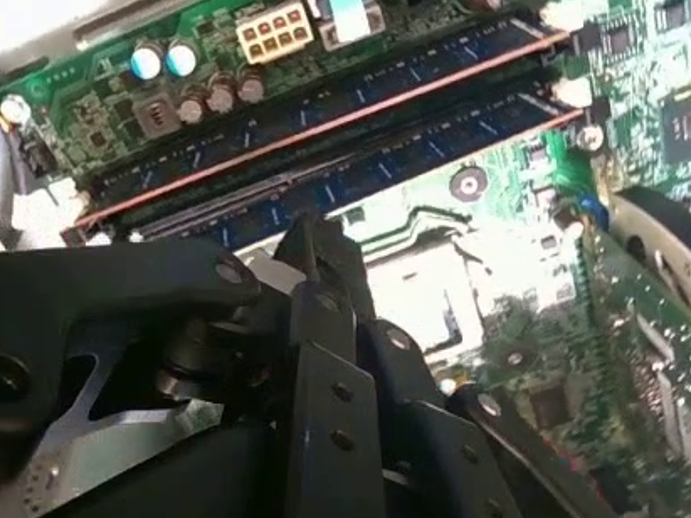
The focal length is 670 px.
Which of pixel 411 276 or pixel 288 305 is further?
pixel 411 276

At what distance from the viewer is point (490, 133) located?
0.180m

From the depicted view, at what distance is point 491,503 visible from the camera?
0.270 ft

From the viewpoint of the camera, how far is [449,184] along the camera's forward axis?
0.707ft

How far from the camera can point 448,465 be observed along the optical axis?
85 millimetres

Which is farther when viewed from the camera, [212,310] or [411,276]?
[411,276]

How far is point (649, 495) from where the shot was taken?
0.882 ft

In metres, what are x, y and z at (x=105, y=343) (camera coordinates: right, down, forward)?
(-0.034, 0.012, 0.092)

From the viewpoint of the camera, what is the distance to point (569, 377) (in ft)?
0.856

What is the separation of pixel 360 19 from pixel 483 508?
0.411ft

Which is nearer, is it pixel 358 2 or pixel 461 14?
pixel 358 2

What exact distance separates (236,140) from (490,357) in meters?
0.130

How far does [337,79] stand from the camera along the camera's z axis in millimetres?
191

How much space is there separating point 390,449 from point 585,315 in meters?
0.170

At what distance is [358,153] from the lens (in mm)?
194

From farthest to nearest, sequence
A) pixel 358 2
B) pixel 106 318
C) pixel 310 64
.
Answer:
pixel 310 64 → pixel 358 2 → pixel 106 318

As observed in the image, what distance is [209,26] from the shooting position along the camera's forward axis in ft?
0.599

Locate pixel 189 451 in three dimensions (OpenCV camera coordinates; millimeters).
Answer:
(-18, 23, 76)

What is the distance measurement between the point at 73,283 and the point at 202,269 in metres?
0.024

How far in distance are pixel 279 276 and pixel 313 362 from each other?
0.109 feet

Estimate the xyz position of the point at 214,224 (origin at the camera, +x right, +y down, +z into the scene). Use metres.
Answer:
(-0.038, -0.010, 0.192)

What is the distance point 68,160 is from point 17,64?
0.101ft

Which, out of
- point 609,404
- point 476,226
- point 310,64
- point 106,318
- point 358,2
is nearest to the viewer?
point 106,318
